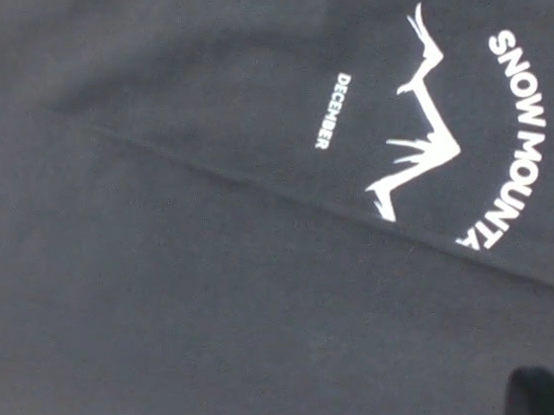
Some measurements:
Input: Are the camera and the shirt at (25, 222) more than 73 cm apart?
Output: no
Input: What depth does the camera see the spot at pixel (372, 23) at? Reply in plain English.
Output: The camera's distance to the spot at pixel (372, 23) comes out to 32.0 cm.
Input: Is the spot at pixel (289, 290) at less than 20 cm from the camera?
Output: no
